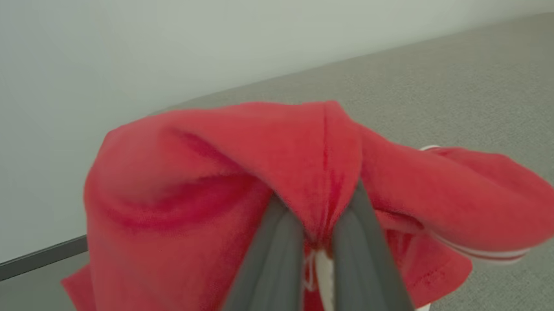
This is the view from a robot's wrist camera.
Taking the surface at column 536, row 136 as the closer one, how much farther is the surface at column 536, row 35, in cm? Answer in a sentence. Along the optical axis, the surface at column 536, row 35 is offset behind the surface at column 536, row 136 by 13 centimetres.
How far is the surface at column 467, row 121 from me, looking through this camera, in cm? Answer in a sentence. Measured from the camera, the surface at column 467, row 121 is 36 centimetres away.
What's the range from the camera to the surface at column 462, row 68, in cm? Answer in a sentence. Relative to the camera, the surface at column 462, row 68 sits at a depth of 43 centimetres.
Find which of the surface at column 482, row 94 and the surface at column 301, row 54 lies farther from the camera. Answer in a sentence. Between the surface at column 482, row 94 and the surface at column 301, row 54, the greater distance from the camera belongs to the surface at column 301, row 54.
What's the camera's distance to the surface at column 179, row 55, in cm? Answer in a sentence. The surface at column 179, row 55 appears at a camera distance of 44 centimetres.
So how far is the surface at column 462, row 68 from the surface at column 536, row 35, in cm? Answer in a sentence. Going straight from the surface at column 462, row 68 to the surface at column 536, row 35 covers 19 centimetres.
